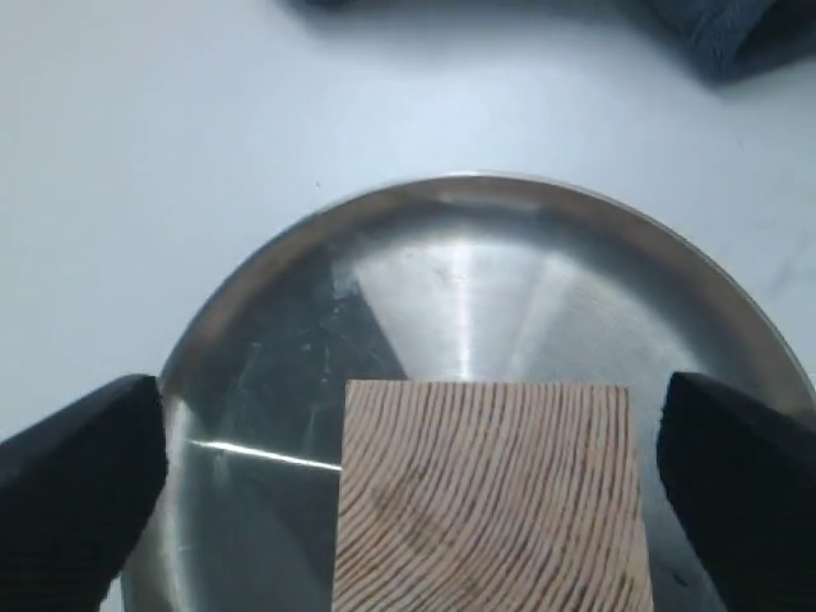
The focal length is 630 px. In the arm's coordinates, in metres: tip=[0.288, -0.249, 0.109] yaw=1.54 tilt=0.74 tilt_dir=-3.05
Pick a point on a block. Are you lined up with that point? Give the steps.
Block: at (491, 499)
Where the gripper would land if lowered straight down: (433, 467)
Gap right in the picture ≈ 0.014 m
Gap up in the picture ≈ -0.009 m
Picture right, in the arm's axes = (cos(yaw), sin(yaw)) = (cos(1.54), sin(1.54)) = (0.031, 1.000)
Picture up, in the arm's axes = (-sin(yaw), cos(yaw)) = (-1.000, 0.031)
Move = gap right × picture right + gap up × picture up = 0.014 × (0.031, 1.000) + (-0.009) × (-1.000, 0.031) = (0.009, 0.014) m
Goal = tip + move = (0.288, -0.249) + (0.009, 0.014) = (0.297, -0.235) m
Length of the move = √(0.009² + 0.014²) = 0.017 m
Lined up (within 0.02 m)? 0.017 < 0.02, so yes
